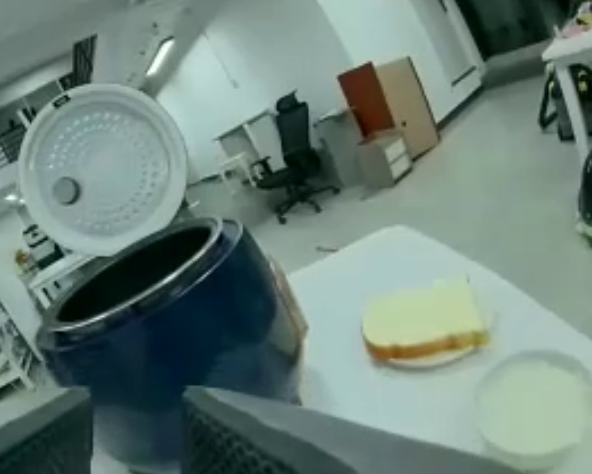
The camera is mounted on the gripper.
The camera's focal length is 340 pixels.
est. distance the surface at [286, 345] to the surface at [259, 207]:
11.9 feet
estimated 3D distance, the surface at [441, 175] to the surface at [291, 134]:
4.6 feet
the surface at [259, 207]/the surface at [286, 345] closer to camera:
The surface at [286, 345]
larger camera distance the surface at [232, 327] or the surface at [291, 134]:
The surface at [291, 134]
measured depth of the surface at [441, 175]:
9.3 feet
depth reading for the surface at [366, 87]:
10.2 feet
